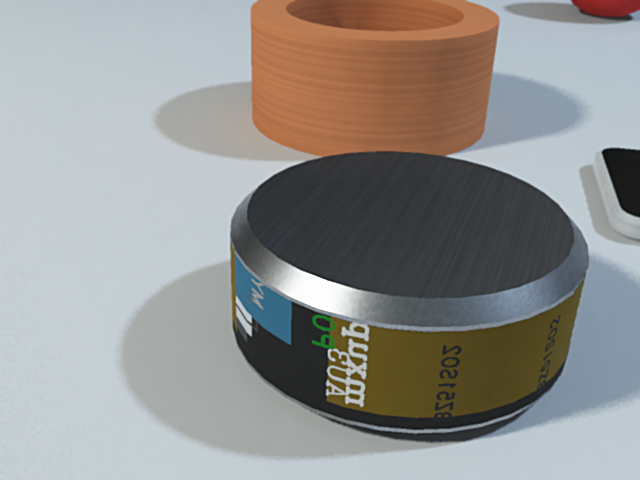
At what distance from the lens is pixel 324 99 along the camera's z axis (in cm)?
29.0

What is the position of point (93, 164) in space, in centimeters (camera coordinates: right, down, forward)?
(-8.7, -2.9, 28.7)

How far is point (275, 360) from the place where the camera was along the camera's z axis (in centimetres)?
16.4

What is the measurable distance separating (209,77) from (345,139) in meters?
0.128

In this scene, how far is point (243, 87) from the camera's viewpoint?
379mm

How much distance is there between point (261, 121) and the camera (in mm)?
320

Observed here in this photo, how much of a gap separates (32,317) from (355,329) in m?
0.096

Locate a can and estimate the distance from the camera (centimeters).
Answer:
(405, 290), 14.8 centimeters

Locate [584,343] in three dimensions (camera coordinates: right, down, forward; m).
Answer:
(0.068, 0.027, 0.194)

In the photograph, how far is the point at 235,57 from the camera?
0.429 meters

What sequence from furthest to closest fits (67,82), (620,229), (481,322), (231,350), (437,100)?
1. (67,82)
2. (437,100)
3. (620,229)
4. (231,350)
5. (481,322)

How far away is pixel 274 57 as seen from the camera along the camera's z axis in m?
0.298

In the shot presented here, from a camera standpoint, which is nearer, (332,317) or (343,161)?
(332,317)

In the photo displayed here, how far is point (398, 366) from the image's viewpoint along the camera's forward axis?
5.89 inches

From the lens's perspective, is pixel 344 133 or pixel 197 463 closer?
pixel 197 463

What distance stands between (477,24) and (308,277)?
7.46 inches

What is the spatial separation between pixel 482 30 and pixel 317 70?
0.067 metres

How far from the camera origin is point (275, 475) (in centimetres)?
15.1
